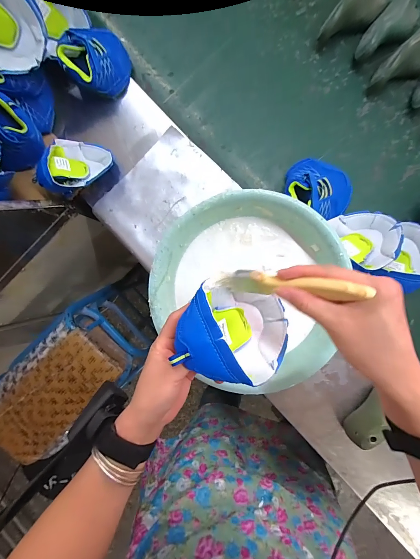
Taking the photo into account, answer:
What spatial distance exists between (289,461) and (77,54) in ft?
3.19

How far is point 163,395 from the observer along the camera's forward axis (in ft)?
0.94

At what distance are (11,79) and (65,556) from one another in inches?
27.44

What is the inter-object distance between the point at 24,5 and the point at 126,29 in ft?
0.67

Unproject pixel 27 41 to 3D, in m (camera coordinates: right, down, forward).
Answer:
(-0.316, -0.412, 0.464)

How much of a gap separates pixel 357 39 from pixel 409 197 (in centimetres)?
32.7

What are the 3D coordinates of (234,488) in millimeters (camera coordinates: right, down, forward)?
(43, 370, 476)

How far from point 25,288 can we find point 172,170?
46.7 centimetres

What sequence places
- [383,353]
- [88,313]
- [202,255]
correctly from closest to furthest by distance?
[383,353] → [202,255] → [88,313]

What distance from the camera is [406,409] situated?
21.3 cm

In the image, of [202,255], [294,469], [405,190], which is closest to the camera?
[202,255]

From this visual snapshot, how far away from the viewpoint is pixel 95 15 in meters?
0.57

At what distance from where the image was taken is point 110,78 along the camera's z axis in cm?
52.4

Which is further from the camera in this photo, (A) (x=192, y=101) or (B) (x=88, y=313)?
(B) (x=88, y=313)

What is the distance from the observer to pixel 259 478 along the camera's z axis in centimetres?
49.4

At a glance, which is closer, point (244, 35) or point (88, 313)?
point (244, 35)

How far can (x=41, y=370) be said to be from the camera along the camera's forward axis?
0.62m

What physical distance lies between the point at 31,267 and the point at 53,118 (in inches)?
12.84

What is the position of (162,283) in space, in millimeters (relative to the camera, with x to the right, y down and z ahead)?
(-78, 7, 445)

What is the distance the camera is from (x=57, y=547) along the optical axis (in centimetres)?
26.2

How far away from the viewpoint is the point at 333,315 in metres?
0.23

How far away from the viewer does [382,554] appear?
1.23 m

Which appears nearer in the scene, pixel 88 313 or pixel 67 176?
pixel 67 176
